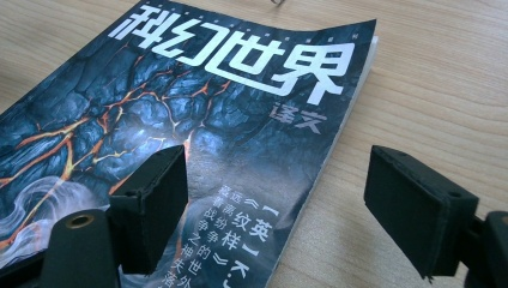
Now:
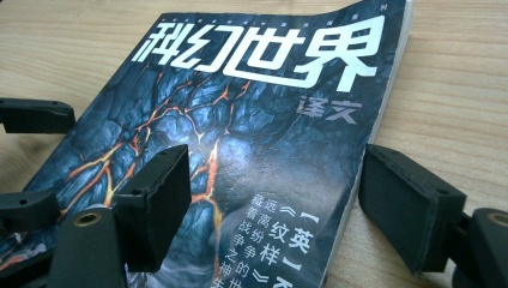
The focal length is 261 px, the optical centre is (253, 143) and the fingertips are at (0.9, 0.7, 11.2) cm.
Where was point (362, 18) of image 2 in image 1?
[336, 42]
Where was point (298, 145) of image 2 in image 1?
[268, 146]
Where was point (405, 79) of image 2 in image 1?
[362, 105]
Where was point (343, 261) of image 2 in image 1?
[292, 251]
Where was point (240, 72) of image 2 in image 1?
[221, 71]
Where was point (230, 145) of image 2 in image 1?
[204, 137]
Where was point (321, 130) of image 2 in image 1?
[290, 135]
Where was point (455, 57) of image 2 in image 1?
[402, 94]
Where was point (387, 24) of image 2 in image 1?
[356, 51]
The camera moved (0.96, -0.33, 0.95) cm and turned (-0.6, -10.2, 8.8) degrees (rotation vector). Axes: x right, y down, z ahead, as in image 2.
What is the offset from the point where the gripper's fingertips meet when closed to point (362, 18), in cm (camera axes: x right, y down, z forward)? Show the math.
Match in image 1: (336, 42)
Lens distortion: small
With the camera's turn undone = (336, 42) rotated by (0.6, 10.2, -8.8) degrees = (373, 15)
Parallax in x = 373 - 362 = 11 px
Pixels from centre = 373 - 253 = 120 px
Depth = (focal length * move right - pixels from centre * move ahead) / parallax = (261 * 0.96 - 120 * 0.95) / 11 = (250.56 - 114) / 11 = 136.56 / 11 = 12.4 cm
Right of the camera = (x - centre x) * depth / focal length = (362 - 253) * 12.4 / 261 = 5.2 cm
Down from the camera = (y - centre y) * depth / focal length = (18 - 143) * 12.4 / 261 = -5.9 cm
Offset = (right, down, depth) - fingertips = (5.2, -5.9, 12.4) - (0.9, 0.7, 11.2) = (4.3, -6.6, 1.2) cm
Between the fingers? no
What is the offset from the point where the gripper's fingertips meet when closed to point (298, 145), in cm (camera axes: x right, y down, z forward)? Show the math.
Match in image 1: (268, 146)
Lens distortion: small
With the camera's turn undone = (268, 146) rotated by (0.6, 10.2, -8.8) degrees = (316, 137)
Parallax in x = 316 - 298 = 18 px
Pixels from centre = 316 - 253 = 63 px
Depth = (focal length * move right - pixels from centre * move ahead) / parallax = (261 * 0.96 - 63 * 0.95) / 18 = (250.56 - 59.85) / 18 = 190.71 / 18 = 10.6 cm
Right of the camera = (x - centre x) * depth / focal length = (298 - 253) * 10.6 / 261 = 1.8 cm
Down from the camera = (y - centre y) * depth / focal length = (145 - 143) * 10.6 / 261 = 0.1 cm
Offset = (right, down, depth) - fingertips = (1.8, 0.1, 10.6) - (0.9, 0.7, 11.2) = (0.9, -0.6, -0.6) cm
Between the fingers? yes
